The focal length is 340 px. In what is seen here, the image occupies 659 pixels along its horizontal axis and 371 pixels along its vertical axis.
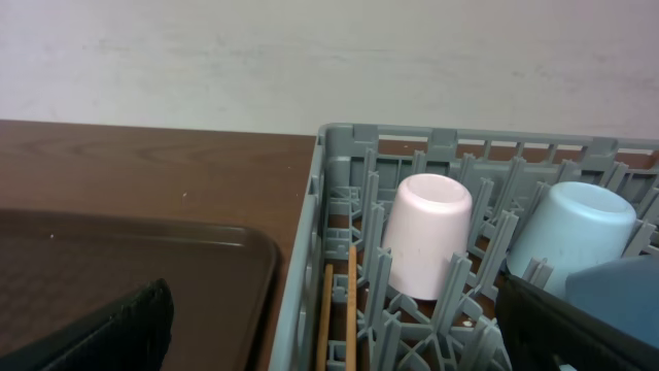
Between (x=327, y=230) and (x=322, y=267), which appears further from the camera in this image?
(x=327, y=230)

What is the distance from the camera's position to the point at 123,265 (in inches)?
12.71

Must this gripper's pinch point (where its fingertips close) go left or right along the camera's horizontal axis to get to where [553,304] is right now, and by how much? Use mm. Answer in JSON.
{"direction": "right", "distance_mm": 52}

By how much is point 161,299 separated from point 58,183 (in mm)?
481

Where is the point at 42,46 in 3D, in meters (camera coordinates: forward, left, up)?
(0.563, 0.482, 0.233)

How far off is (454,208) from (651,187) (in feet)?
1.004

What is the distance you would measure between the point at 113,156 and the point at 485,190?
1.737ft

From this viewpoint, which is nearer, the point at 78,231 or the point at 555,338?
the point at 555,338

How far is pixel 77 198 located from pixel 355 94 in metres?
0.427

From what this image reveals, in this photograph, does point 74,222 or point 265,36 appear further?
point 265,36

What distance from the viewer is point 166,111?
23.75 inches

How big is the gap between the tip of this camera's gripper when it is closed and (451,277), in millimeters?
160

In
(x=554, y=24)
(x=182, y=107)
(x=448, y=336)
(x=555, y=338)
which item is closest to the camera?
(x=555, y=338)

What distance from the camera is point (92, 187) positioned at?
0.443m

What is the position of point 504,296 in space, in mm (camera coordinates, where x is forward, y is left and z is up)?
(93, -50, -31)

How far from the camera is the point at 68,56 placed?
0.566 meters

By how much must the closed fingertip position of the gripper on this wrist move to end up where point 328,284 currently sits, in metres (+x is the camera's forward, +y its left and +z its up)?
(0.197, -0.002, -0.053)

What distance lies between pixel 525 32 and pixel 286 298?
54.6 cm

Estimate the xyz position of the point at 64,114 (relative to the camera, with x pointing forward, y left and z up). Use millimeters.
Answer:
(620, 491, 129)

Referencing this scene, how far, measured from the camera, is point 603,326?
0.065 meters

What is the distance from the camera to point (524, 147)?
0.389m

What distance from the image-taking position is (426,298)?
26.7cm

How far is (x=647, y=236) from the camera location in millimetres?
258

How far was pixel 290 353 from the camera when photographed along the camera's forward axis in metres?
0.150

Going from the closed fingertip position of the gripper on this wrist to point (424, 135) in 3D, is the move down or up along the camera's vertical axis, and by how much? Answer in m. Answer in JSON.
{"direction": "up", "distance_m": 0.091}

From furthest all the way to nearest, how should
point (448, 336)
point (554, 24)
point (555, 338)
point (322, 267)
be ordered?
1. point (554, 24)
2. point (322, 267)
3. point (448, 336)
4. point (555, 338)

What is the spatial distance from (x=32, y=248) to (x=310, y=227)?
312mm
